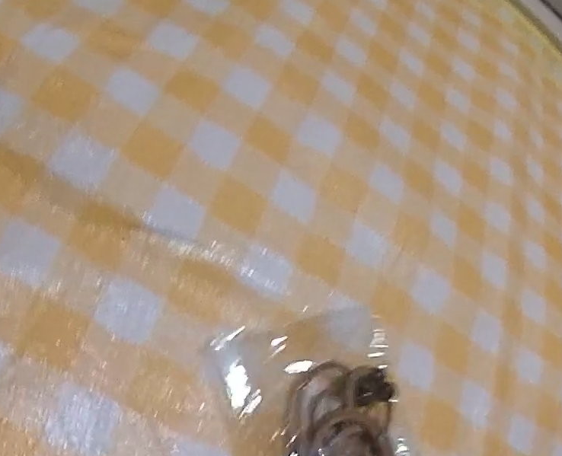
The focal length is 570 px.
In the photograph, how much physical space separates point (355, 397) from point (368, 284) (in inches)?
2.03

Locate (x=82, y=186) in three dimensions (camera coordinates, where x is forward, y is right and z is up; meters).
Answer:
(0.186, -0.067, 0.017)

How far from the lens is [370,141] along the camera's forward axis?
0.918 feet

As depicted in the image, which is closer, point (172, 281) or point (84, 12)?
point (172, 281)

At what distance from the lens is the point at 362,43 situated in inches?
12.68

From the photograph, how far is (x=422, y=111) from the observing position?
12.79 inches

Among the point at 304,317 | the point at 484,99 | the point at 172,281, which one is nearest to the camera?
the point at 172,281

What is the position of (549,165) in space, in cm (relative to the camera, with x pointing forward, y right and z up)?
(39.2, 19.6, 5.6)

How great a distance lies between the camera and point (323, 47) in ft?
0.976

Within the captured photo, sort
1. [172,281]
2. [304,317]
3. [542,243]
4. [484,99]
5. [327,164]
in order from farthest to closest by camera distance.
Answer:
[484,99] > [542,243] > [327,164] > [304,317] > [172,281]

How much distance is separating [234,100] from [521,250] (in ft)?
0.618

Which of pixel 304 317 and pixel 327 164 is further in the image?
pixel 327 164

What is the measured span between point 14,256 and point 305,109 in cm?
15.1

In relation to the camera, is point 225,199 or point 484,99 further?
point 484,99

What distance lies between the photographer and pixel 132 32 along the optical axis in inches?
9.05

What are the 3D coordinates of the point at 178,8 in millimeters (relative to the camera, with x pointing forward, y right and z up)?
(252, -48, 106)

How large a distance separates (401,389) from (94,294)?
0.128m

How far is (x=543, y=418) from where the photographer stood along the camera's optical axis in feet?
0.867

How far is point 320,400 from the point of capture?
20.0 cm

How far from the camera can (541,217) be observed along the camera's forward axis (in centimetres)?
35.0

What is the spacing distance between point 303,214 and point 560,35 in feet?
1.453

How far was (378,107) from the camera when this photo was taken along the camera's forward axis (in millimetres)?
300

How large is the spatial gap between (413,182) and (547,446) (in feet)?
0.509
